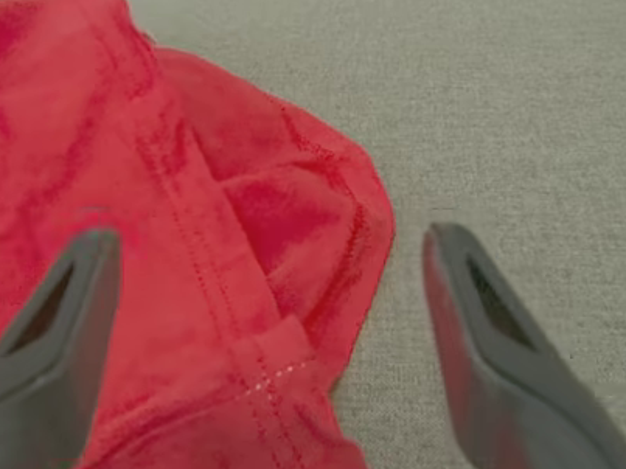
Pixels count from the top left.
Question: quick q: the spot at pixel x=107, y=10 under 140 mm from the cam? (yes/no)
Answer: no

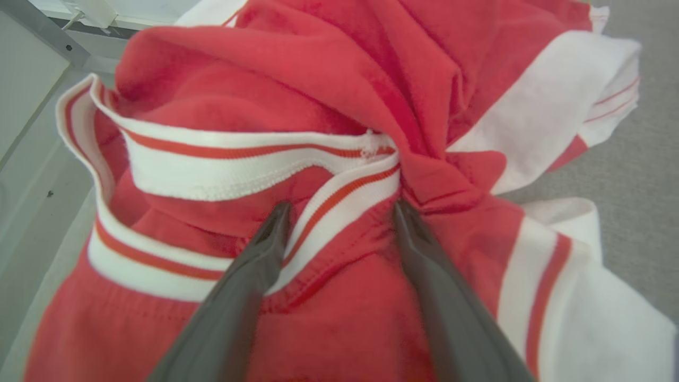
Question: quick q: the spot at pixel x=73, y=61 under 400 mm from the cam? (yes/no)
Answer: no

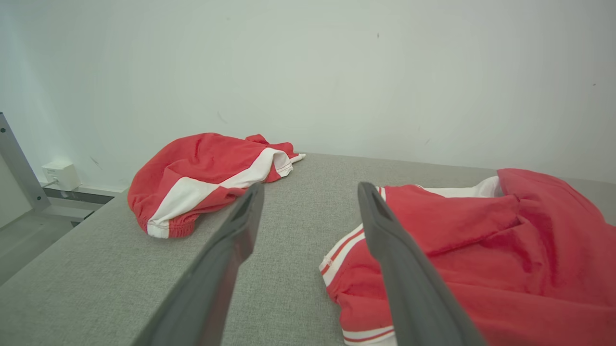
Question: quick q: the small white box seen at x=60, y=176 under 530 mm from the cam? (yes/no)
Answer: no

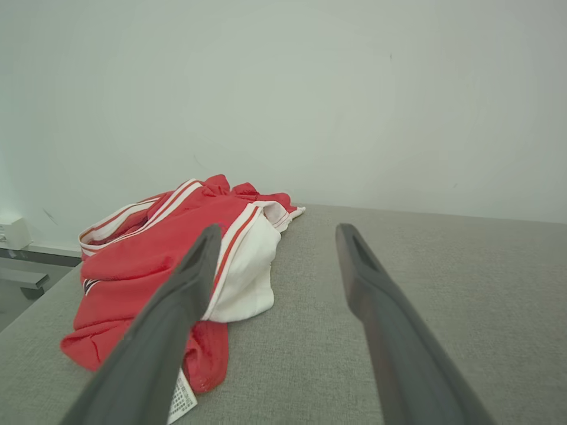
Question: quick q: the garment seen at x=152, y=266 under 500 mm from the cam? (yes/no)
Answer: yes

